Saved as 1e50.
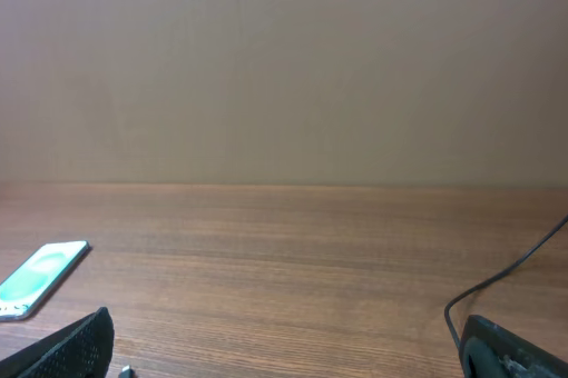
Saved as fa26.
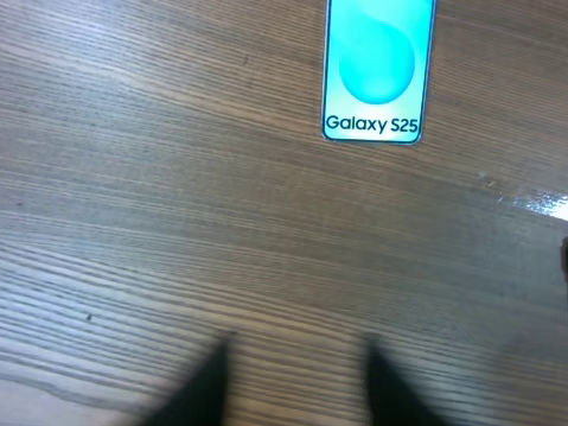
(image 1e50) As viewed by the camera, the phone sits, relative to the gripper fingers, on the left.
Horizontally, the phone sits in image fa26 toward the right.
